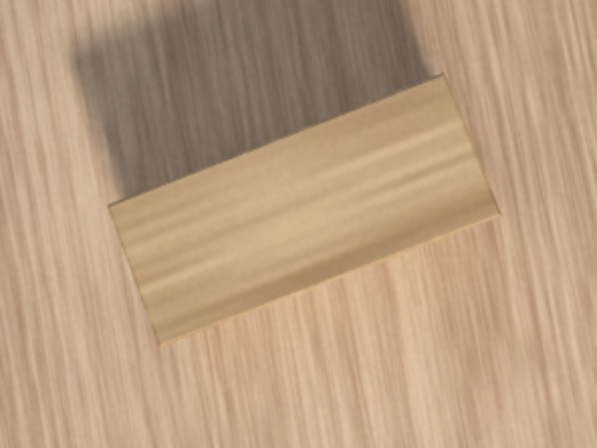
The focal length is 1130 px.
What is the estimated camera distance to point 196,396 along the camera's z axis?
22.5 centimetres

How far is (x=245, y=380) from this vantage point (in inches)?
8.83

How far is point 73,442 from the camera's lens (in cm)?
22.7

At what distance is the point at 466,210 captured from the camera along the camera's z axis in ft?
0.639

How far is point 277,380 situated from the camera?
0.224m

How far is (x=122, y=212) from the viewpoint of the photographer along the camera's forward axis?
0.654ft

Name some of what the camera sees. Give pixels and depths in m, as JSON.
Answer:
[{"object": "block", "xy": [303, 210], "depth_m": 0.197}]

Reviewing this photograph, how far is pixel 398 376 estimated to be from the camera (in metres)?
0.222
